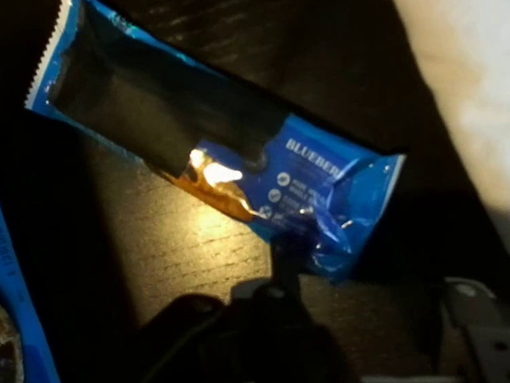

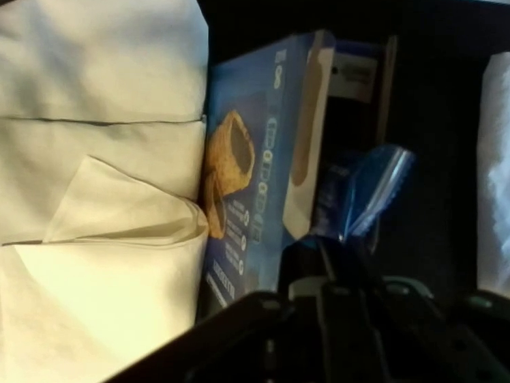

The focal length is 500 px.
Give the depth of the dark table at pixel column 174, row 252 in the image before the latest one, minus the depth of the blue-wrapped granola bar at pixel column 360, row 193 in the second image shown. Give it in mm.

47 millimeters.

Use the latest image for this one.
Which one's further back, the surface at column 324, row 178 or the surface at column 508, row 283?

The surface at column 508, row 283.

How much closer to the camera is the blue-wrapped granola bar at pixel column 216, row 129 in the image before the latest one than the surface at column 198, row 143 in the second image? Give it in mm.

142 millimeters.

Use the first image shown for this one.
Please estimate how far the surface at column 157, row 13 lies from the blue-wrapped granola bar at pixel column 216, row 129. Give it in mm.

53 millimeters.

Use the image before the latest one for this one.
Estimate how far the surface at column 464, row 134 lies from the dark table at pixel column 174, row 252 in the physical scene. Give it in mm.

114 millimeters.

